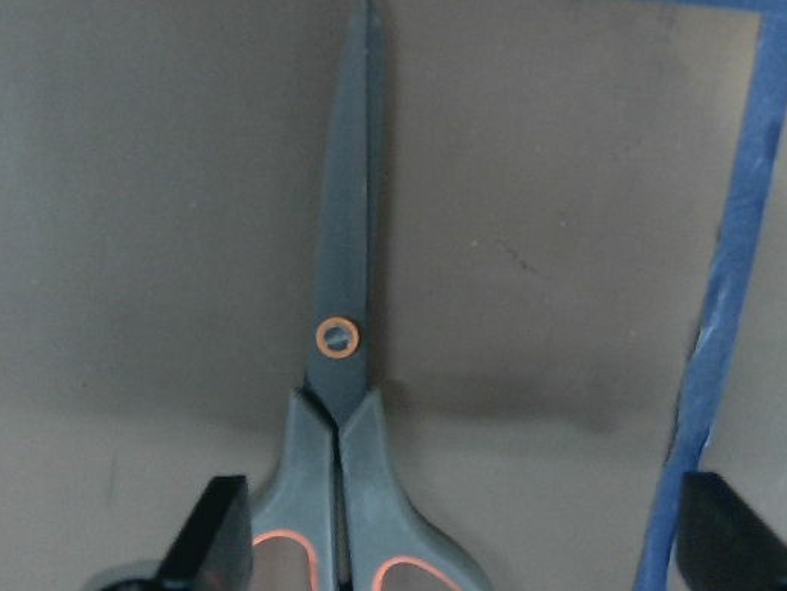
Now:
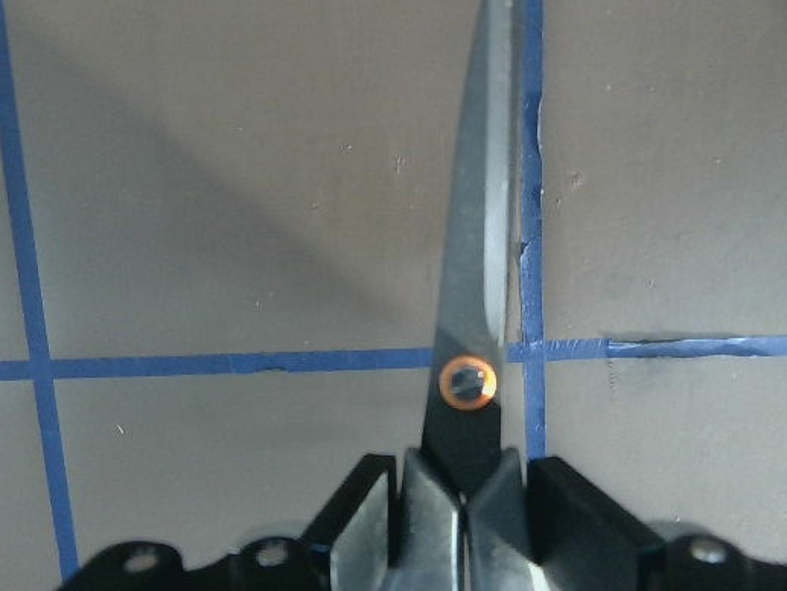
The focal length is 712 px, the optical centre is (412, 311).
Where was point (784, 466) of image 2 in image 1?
out of view
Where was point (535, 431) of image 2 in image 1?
[750, 170]
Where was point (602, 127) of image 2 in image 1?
out of view
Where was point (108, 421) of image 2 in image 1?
out of view
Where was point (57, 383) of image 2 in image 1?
out of view
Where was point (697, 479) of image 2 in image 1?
out of view
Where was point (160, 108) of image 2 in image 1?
out of view
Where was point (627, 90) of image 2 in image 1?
out of view
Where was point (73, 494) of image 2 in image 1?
out of view
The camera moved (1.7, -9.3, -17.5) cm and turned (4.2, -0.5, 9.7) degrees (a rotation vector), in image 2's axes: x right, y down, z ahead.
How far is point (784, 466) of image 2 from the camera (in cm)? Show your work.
Same point in image 1: out of view, so can't triangulate
Depth by eye ≈ 35.1 cm
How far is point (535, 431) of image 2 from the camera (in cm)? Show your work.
Same point in image 1: (750, 170)
Lens distortion: small
With the camera's turn undone = (750, 170) rotated by (-4.2, 0.5, -9.7) degrees = (729, 168)
Shift in y = 168 - 431 = -263 px
Pixels from centre = 168 - 311 = -143 px
Depth = (focal length · move down - pixels from centre · move ahead) / shift = (712 · (-9.3) - (-143) · (-17.5)) / (-263) = (-6621.6 - 2502.5) / (-263) = -9124.1 / (-263) = 34.7 cm
